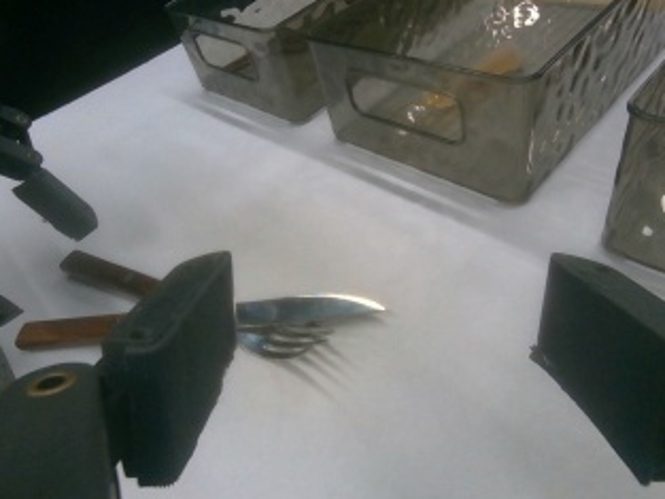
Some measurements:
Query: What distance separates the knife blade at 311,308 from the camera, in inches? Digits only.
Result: 9.0
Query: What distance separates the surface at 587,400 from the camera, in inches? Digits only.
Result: 3.2
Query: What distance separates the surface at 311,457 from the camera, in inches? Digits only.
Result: 7.3
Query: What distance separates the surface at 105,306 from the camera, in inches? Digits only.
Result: 10.8
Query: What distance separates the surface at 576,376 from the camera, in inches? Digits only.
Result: 3.3
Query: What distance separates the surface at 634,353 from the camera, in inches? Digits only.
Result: 2.8
